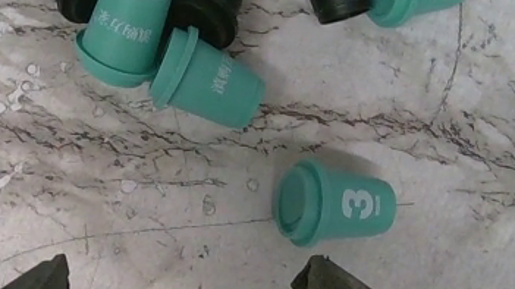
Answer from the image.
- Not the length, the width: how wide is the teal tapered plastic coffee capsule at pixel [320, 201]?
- 1.1 in.
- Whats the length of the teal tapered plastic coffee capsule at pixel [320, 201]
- 1.9 in.
